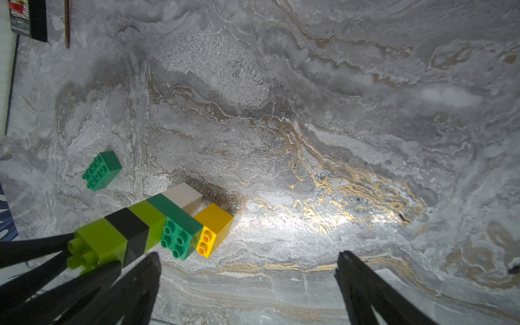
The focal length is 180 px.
If a plan requires the black lego brick at pixel (129, 225) to be left of the gripper in the camera view, is that requirement met? yes
If this image had been mistakenly mirrored left-to-right, on which side of the black lego brick at pixel (129, 225) would the yellow brick at pixel (215, 219) appear, right or left? left
